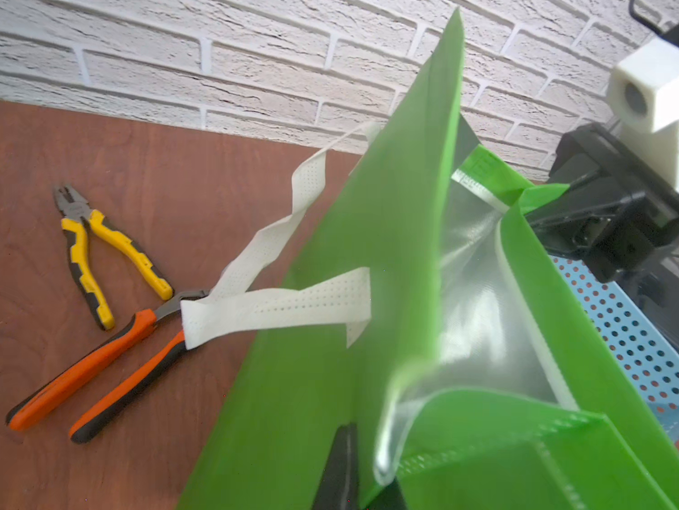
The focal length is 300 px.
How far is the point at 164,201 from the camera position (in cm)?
39.6

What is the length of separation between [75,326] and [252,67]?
0.40 meters

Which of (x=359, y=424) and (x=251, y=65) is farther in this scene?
(x=251, y=65)

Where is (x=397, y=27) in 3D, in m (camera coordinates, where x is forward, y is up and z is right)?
(0.483, 0.335, 0.092)

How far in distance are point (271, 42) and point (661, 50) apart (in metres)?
0.46

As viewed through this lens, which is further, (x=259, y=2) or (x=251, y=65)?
(x=251, y=65)

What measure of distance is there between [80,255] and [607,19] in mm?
866

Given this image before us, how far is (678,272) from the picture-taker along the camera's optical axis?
0.62m

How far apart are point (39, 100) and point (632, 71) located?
0.67 m

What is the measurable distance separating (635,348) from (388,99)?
0.56 m

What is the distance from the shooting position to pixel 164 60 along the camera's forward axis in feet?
1.52

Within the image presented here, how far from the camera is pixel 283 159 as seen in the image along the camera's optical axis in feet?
1.70

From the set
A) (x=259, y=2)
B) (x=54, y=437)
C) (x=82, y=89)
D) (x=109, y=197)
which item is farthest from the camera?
(x=82, y=89)

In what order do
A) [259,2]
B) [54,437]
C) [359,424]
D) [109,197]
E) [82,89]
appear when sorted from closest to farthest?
[359,424]
[54,437]
[109,197]
[259,2]
[82,89]

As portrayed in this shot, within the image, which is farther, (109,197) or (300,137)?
(300,137)

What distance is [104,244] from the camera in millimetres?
338

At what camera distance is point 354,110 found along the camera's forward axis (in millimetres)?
576

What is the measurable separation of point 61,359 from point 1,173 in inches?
9.19

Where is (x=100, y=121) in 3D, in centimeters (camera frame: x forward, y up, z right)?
(45.0, 17.2, -33.0)

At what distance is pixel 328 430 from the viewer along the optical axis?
0.327ft

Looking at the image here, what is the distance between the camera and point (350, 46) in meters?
0.49

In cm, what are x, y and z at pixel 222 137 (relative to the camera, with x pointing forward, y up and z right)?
(50.8, 17.5, -18.5)

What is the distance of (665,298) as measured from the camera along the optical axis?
510 mm
